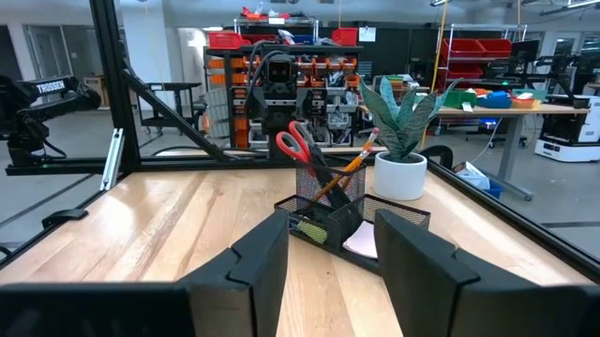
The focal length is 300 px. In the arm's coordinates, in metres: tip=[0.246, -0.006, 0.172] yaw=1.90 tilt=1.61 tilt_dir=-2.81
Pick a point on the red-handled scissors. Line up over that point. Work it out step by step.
Red-handled scissors: pixel (298, 139)
Where the gripper would land: below the image
Error right in the image ≈ -0.017 m
Error up in the image ≈ 0.388 m
Image right, in the arm's axes = (cos(yaw), sin(yaw)) = (cos(1.90), sin(1.90)) = (-0.323, 0.946)
Image up, in the arm's axes = (-sin(yaw), cos(yaw)) = (-0.946, -0.323)
Move = error right × image right + error up × image up = -0.017 × (-0.323, 0.946) + 0.388 × (-0.946, -0.323) = (-0.362, -0.141) m
New position = tip + move = (0.246, -0.006) + (-0.362, -0.141) = (-0.116, -0.147) m
Length of the move = √((-0.362)² + (-0.141)²) = 0.388 m
Lined up to begin with (within 0.02 m)? 0.388 ≥ 0.02, so no
